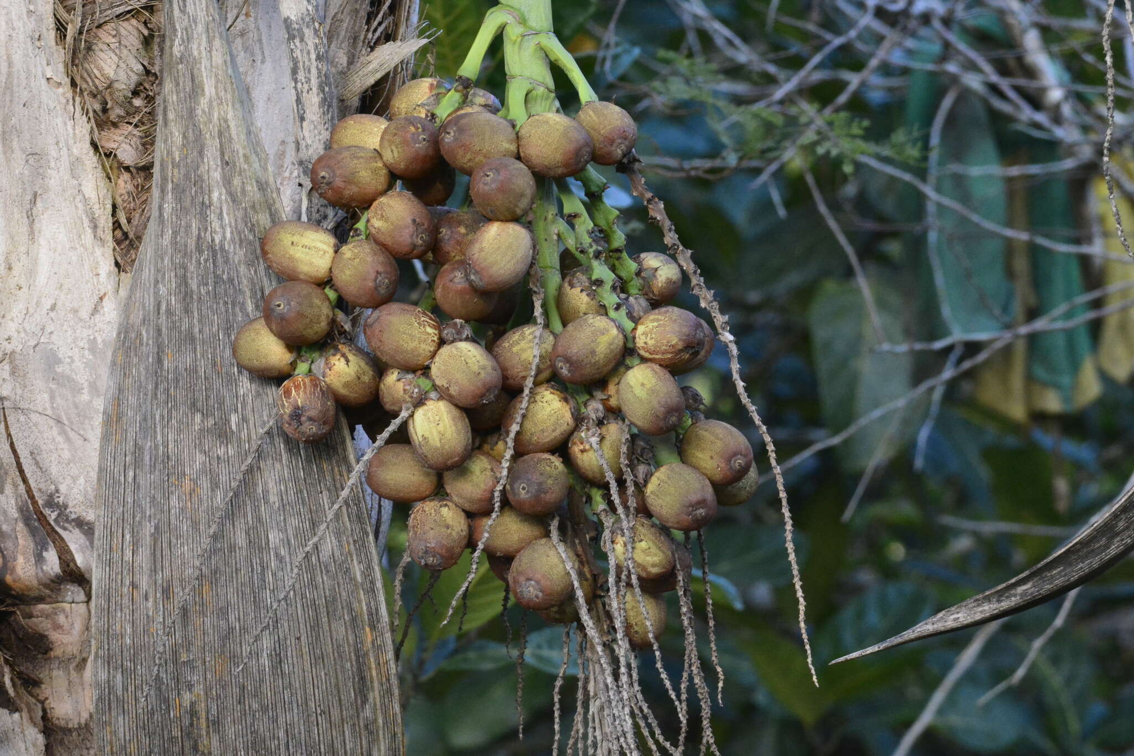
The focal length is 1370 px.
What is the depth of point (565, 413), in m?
0.562
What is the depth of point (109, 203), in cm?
61.4
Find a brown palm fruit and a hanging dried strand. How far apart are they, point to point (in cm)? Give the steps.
Brown palm fruit: pixel (477, 139), depth ≈ 56.1 cm
Hanging dried strand: pixel (741, 392), depth ≈ 54.2 cm
Offset in the image plane ≈ 14.8 cm
Depth offset = 56.1 - 54.2 = 1.9 cm
Straight-line distance = sqrt(offset in the image plane^2 + depth offset^2) = sqrt(14.8^2 + 1.9^2) = 14.9 cm
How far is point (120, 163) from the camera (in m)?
0.620
